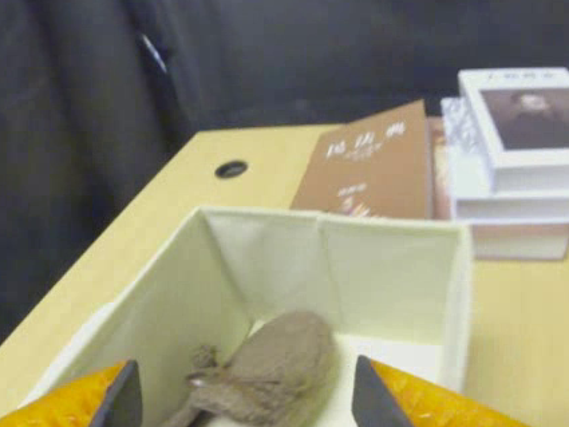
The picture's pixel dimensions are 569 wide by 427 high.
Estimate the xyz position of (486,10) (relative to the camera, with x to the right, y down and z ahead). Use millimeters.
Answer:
(363, -403, 636)

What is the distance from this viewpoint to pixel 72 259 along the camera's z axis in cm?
76.8

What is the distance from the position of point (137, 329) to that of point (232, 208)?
114 millimetres

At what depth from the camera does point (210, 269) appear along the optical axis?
325 mm

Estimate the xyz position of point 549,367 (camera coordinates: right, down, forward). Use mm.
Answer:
(230, 152, 306)

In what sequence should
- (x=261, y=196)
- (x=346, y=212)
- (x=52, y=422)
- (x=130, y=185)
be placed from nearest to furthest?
(x=52, y=422)
(x=346, y=212)
(x=261, y=196)
(x=130, y=185)

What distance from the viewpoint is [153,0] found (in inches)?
32.13

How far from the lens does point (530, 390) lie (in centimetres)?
29.5

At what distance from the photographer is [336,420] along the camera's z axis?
29.9 cm

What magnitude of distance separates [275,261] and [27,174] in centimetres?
57.0

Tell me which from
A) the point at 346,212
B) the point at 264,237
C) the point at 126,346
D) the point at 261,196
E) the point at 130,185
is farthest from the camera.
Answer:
the point at 130,185

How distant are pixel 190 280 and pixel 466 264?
185 mm

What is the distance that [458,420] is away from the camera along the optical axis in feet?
0.33

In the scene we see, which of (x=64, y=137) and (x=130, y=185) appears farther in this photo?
(x=130, y=185)

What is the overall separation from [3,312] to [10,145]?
34.0 cm

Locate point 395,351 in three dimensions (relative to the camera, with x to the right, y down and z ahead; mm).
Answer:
(92, 129, 335)

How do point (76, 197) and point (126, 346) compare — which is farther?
point (76, 197)

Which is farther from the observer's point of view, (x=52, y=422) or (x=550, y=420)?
(x=550, y=420)

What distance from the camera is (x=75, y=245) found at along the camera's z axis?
772mm

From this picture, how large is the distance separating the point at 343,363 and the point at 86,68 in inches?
29.46

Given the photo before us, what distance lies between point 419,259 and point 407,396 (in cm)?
16.6

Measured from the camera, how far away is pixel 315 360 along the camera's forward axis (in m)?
0.31

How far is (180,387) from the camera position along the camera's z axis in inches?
11.66
